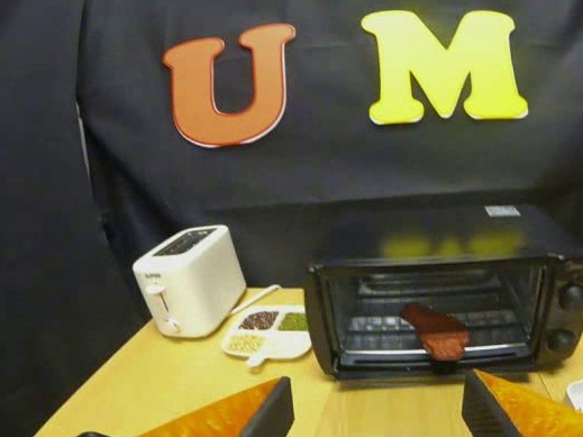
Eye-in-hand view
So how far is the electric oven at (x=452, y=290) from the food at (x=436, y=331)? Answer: It comes to 13.2 centimeters.
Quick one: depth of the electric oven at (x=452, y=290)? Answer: Roughly 49.8 centimeters.
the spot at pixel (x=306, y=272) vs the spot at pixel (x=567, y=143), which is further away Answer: I'd go with the spot at pixel (x=567, y=143).
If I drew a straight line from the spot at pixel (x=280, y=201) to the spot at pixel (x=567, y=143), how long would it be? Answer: I'd say 62.9 centimeters.
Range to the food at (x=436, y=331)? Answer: It's roughly 39.1 centimeters from the lens.
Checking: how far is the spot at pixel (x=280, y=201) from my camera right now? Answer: I'd say 73.3 centimeters.
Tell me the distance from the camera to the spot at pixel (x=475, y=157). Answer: Around 63.8 centimeters.
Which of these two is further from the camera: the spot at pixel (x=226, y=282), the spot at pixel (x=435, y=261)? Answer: the spot at pixel (x=226, y=282)
